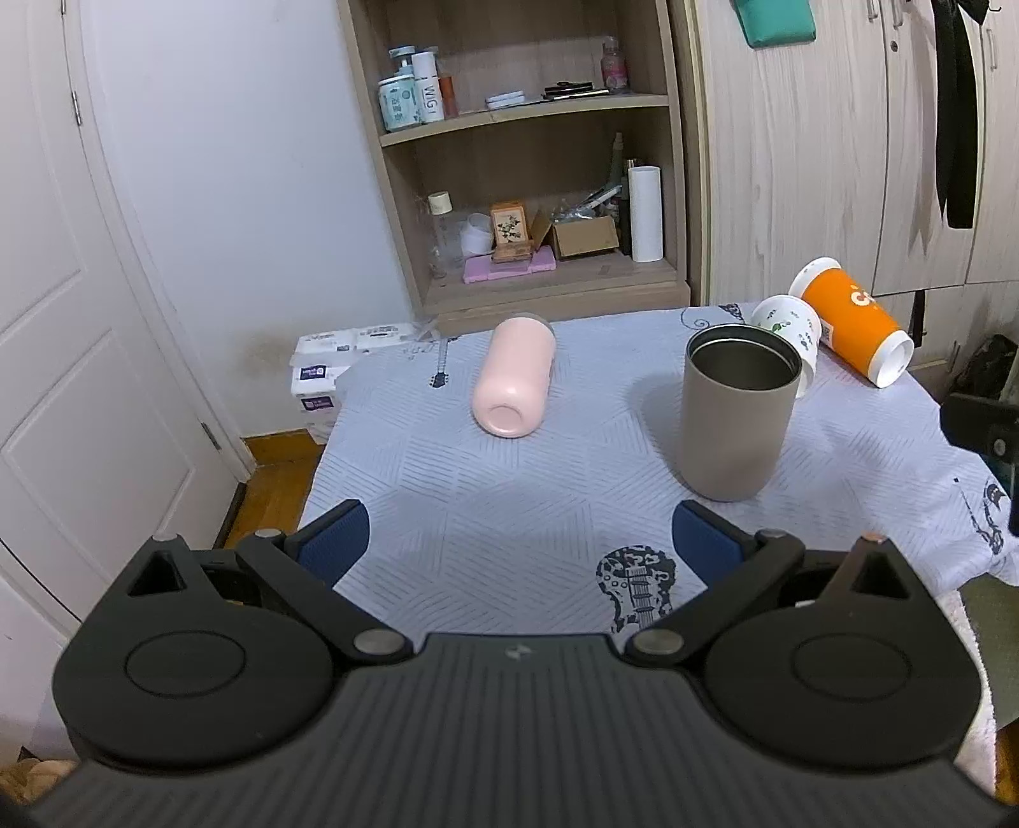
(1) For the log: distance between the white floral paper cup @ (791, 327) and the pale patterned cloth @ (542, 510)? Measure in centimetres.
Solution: about 26.2 centimetres
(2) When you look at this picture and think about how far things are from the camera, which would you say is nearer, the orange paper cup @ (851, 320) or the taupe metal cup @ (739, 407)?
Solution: the taupe metal cup
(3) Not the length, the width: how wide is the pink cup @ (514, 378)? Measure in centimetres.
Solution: about 5.7 centimetres
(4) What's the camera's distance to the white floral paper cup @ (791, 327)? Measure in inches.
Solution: about 14.1 inches
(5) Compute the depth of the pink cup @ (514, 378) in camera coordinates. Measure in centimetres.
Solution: about 36.2 centimetres
